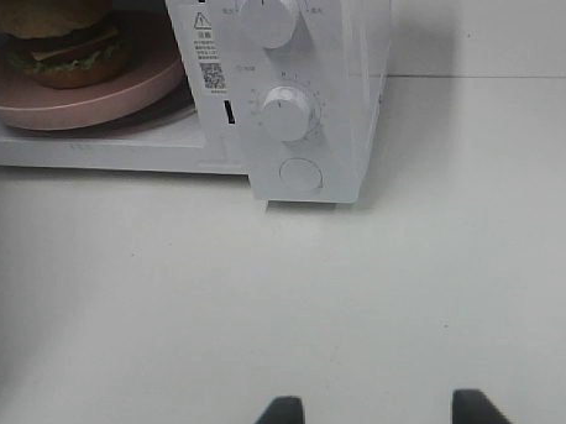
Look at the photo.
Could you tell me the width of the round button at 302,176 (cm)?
approx. 3.4 cm
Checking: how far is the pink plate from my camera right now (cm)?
approx. 57.4 cm
